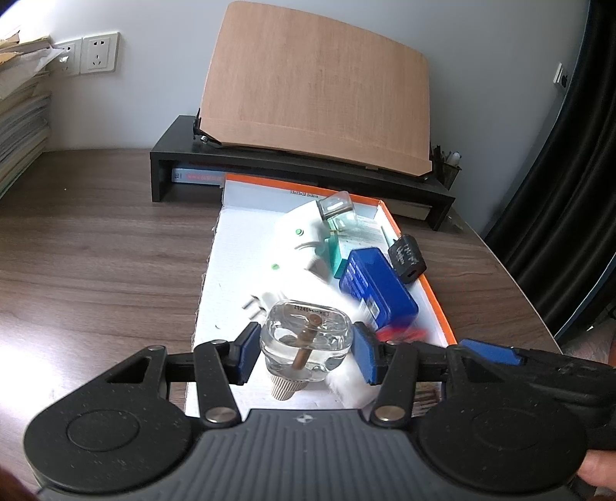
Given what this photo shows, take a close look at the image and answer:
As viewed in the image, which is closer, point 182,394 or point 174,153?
point 182,394

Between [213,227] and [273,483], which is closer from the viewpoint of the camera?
[273,483]

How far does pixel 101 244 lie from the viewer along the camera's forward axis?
272 millimetres

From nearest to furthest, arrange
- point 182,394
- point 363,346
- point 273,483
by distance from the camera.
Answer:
point 273,483, point 363,346, point 182,394

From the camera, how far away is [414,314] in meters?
0.235

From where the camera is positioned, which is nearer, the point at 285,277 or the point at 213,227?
the point at 285,277

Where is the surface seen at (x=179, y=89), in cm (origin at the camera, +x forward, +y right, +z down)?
(42.6, -23.9, -32.3)

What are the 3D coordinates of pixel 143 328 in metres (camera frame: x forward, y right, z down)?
(0.219, -0.144, 0.056)

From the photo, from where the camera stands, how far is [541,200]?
631mm

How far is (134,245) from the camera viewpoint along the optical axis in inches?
11.31

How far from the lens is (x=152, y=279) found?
0.260m

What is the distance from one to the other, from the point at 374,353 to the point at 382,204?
325 mm

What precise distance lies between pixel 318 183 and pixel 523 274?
2.278 feet

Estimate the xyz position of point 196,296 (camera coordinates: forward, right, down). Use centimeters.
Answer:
(26.1, -10.7, 3.2)

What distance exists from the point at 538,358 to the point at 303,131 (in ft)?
1.240

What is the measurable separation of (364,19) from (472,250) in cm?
49.2

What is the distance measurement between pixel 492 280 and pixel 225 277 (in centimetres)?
42.8

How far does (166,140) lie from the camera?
0.340 m

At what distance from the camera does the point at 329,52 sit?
0.374 metres

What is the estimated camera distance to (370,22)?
0.397 meters

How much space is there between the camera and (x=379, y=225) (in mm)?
379

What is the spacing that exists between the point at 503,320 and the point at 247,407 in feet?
1.231

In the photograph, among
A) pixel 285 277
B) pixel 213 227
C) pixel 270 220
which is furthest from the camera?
pixel 270 220
